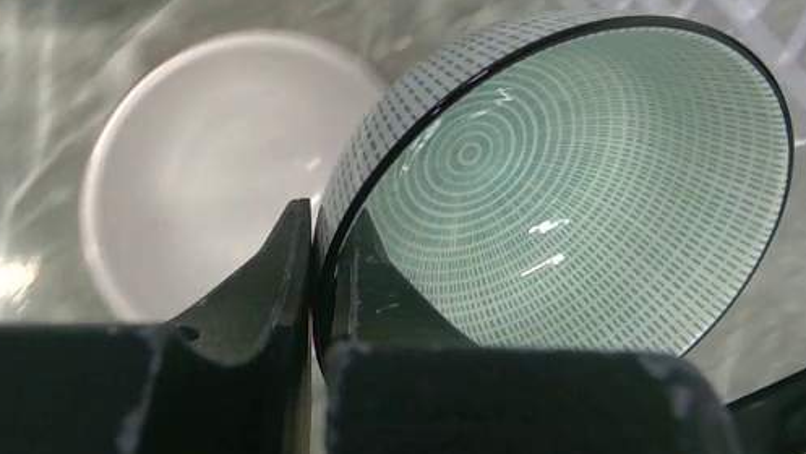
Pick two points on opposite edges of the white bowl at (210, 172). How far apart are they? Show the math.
Actual size ≈ 10.8 cm
Edges: (86, 260), (339, 49)
Apparent size = √((339 − 86)² + (260 − 49)²) = 329 px
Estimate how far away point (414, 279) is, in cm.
16.6
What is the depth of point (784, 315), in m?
0.41
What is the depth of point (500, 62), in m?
0.10
